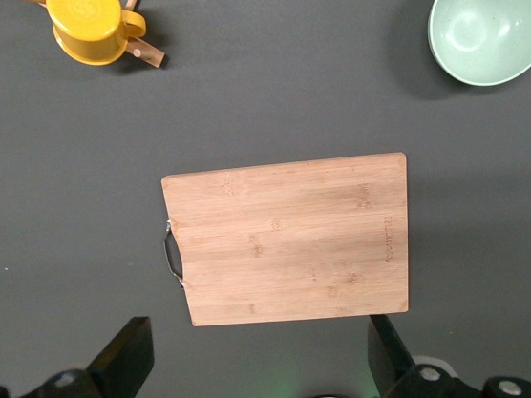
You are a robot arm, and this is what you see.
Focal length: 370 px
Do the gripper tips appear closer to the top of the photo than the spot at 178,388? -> yes
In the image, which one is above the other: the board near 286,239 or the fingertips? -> the board near 286,239
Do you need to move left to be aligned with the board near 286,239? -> no
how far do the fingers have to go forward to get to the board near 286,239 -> 14.1 in
